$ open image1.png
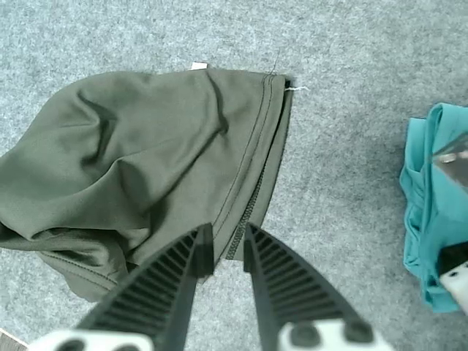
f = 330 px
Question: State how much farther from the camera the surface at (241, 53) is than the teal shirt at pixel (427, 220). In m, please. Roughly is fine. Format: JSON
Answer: {"value_m": 0.06}

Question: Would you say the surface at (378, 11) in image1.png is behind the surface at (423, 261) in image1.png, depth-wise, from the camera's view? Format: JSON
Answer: {"value": true}

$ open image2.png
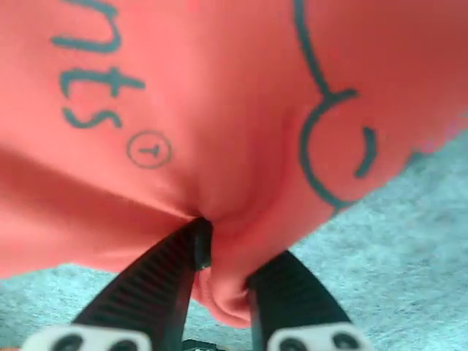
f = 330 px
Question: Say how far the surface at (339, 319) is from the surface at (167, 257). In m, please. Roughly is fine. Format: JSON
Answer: {"value_m": 0.05}

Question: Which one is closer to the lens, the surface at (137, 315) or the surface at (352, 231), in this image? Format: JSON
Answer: {"value": "surface at (137, 315)"}

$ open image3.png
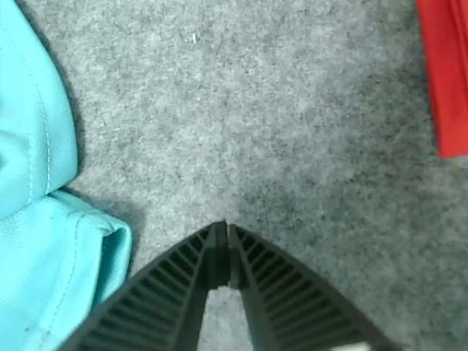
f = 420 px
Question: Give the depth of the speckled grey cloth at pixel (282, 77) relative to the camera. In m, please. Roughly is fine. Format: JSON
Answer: {"value_m": 0.15}

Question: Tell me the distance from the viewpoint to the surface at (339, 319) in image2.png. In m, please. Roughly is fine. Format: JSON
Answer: {"value_m": 0.08}

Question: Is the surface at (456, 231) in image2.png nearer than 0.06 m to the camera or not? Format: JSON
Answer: {"value": false}

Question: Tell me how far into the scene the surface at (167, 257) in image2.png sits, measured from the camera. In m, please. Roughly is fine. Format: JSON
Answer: {"value_m": 0.10}

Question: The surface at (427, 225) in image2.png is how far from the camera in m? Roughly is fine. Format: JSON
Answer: {"value_m": 0.13}

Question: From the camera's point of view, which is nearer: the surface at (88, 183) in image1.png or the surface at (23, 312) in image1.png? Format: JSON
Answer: {"value": "surface at (88, 183) in image1.png"}

